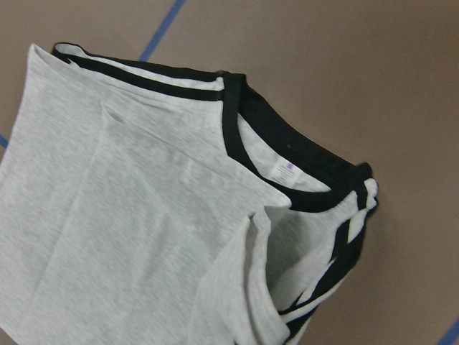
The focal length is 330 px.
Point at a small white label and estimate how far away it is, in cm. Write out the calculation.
Pixel: (284, 172)
Edges: (273, 166), (295, 180)
Size in the image = sqrt((295 - 273)^2 + (180 - 166)^2) = 26 px
Actual size ≈ 2.4 cm
Distance = focal length * actual size / size in the image = 330 * 2.4 / 26 = 30.5 cm
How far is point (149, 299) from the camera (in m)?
0.341
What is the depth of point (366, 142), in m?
0.310
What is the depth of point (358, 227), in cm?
28.3
